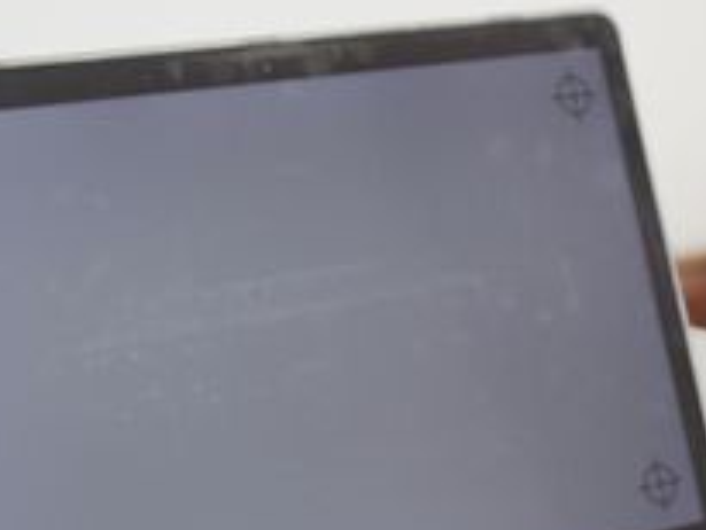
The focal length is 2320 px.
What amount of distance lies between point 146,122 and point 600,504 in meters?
0.27

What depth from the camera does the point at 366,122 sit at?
3.44 feet

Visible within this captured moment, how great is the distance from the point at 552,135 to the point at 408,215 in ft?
0.30

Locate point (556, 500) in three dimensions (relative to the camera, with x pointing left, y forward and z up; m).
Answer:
(-0.09, 1.05, -0.11)

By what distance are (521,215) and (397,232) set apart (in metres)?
0.07

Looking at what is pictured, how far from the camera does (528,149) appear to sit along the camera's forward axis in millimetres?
1088

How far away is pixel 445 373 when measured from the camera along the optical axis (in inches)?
41.0

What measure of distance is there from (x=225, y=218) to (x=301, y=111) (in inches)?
2.6

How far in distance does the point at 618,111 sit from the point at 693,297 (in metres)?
2.12

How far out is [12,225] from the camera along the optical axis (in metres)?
0.95

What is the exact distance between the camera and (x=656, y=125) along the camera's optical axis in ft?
10.3

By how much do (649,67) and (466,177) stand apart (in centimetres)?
209

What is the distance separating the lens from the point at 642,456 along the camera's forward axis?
1078mm

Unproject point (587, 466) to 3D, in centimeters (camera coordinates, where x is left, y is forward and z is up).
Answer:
(-11, 106, -9)

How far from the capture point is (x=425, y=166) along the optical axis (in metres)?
1.06

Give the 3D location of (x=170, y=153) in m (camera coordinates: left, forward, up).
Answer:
(0.08, 1.00, 0.05)

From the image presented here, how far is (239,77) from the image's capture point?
103cm

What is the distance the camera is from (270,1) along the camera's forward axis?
9.02 feet
